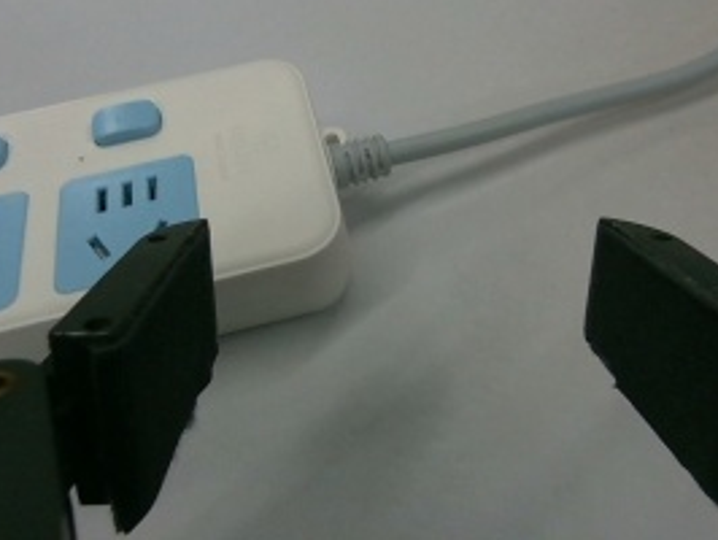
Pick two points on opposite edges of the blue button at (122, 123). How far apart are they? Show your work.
True span: about 1.8 cm
Endpoints: (91, 131), (159, 114)
Apparent span = sqrt((159 - 91)^2 + (131 - 114)^2) = 70 px
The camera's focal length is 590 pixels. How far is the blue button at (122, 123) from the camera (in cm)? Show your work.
Depth = focal length * true span / apparent span = 590 * 1.8 / 70 = 15.2 cm
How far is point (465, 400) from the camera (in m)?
0.141
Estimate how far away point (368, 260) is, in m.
0.165
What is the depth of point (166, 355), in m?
0.076
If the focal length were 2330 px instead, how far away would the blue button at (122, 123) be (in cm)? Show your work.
Depth = focal length * true span / apparent span = 2330 * 1.8 / 70 = 59.9 cm
